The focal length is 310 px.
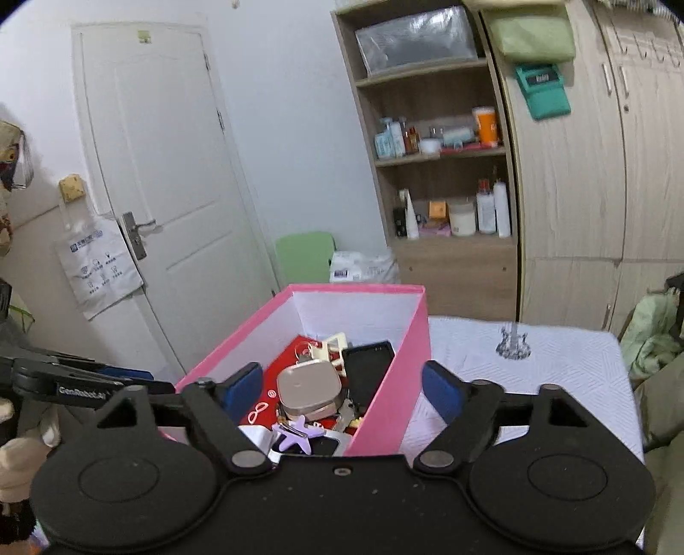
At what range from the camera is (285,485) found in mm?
50

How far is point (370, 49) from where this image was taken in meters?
0.846

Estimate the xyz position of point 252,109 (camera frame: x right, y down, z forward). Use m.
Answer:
(-0.490, -1.018, 1.478)

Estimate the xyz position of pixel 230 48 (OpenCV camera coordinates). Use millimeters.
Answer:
(-627, -1386, 1311)

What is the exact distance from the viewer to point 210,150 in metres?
1.454

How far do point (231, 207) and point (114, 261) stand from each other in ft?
2.462

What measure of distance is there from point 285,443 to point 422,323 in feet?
0.674

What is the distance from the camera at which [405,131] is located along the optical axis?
106.6cm

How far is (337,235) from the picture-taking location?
5.540 feet

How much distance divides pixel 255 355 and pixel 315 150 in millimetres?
1347

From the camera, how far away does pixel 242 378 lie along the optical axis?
0.370ft

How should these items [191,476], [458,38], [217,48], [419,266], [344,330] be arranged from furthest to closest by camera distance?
[217,48]
[419,266]
[458,38]
[344,330]
[191,476]

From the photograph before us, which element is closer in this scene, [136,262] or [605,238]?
[605,238]

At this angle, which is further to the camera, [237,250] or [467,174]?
[237,250]

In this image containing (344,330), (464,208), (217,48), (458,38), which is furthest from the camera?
(217,48)

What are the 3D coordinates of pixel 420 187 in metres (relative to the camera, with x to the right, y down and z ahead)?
(0.341, -0.473, 1.307)

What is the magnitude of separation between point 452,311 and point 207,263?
45.70 inches

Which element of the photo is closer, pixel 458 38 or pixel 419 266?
pixel 458 38

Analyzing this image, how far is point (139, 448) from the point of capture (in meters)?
0.052

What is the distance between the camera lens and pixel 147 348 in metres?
1.178

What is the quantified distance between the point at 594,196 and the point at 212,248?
1650 mm

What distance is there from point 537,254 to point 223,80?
179.9cm

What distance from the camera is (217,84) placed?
142.9 centimetres
